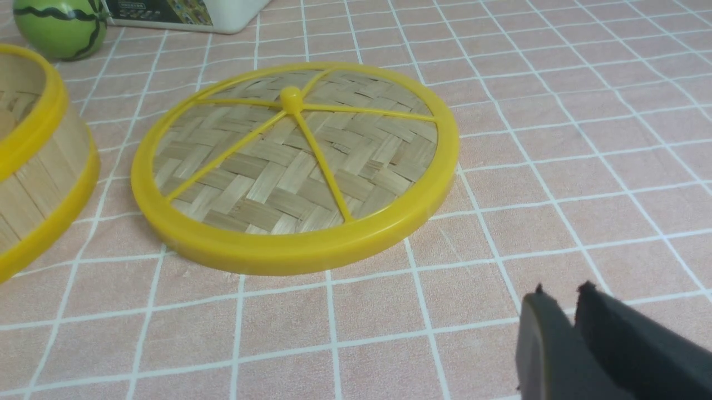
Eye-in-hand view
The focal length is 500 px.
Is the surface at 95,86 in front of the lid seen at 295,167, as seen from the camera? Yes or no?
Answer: no
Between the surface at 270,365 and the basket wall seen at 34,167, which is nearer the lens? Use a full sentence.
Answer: Looking at the basket wall seen at 34,167 and the surface at 270,365, the camera sits closer to the surface at 270,365.
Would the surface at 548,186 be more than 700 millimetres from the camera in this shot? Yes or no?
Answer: no
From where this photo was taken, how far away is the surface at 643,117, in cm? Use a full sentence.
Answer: The distance from the camera to the surface at 643,117 is 37.4 centimetres.
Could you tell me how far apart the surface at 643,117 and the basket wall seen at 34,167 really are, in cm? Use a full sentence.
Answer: Measured point to point, the surface at 643,117 and the basket wall seen at 34,167 are 41.5 centimetres apart.
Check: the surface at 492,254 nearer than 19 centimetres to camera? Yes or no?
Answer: no
